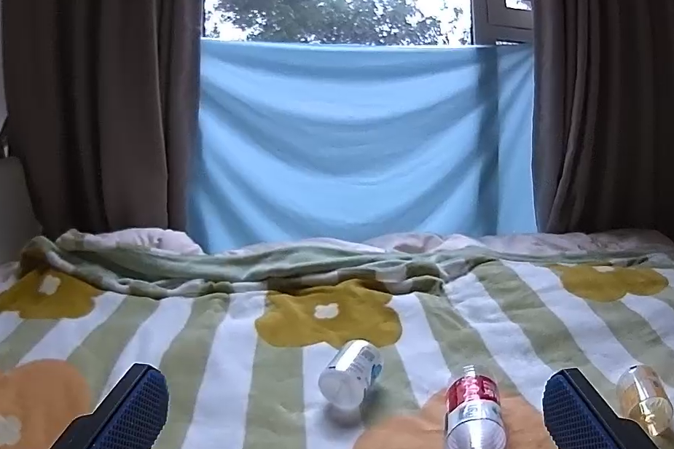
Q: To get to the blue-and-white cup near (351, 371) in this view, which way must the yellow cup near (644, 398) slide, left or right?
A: left
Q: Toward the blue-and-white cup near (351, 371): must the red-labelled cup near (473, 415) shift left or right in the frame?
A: left
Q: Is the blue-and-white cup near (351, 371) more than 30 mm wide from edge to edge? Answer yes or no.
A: Yes
